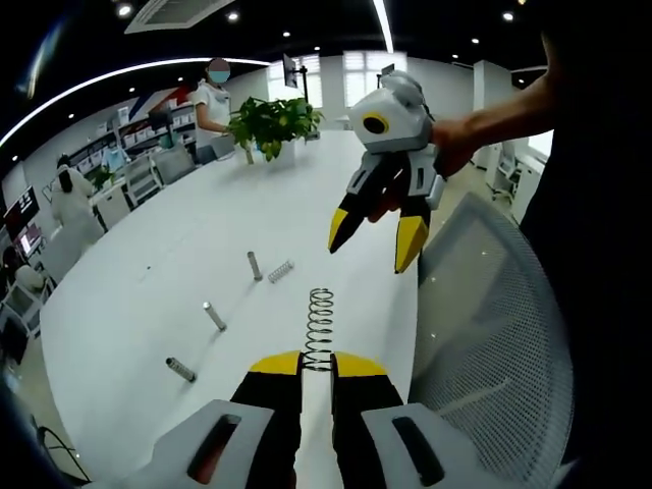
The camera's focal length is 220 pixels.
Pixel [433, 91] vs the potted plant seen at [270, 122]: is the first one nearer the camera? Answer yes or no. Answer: no
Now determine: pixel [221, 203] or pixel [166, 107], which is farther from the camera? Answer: Pixel [166, 107], it's more distant.
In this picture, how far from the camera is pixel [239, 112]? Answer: Close to 683 millimeters.
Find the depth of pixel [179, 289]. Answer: The camera is 355 millimeters from pixel [179, 289].
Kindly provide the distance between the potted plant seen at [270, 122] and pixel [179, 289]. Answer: The distance is about 640 millimeters.
